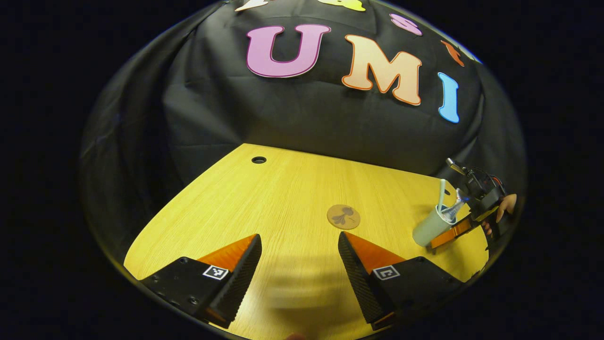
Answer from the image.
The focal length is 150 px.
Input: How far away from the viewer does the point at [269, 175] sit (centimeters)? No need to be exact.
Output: 46 cm.
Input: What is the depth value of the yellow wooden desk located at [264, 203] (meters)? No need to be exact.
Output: 0.36 m.
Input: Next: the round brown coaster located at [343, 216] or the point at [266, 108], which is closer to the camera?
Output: The round brown coaster located at [343, 216].
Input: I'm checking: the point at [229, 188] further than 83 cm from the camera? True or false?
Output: False.
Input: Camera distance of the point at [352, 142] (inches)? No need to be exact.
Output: 23 in.
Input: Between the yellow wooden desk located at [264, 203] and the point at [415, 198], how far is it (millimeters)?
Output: 515 mm.
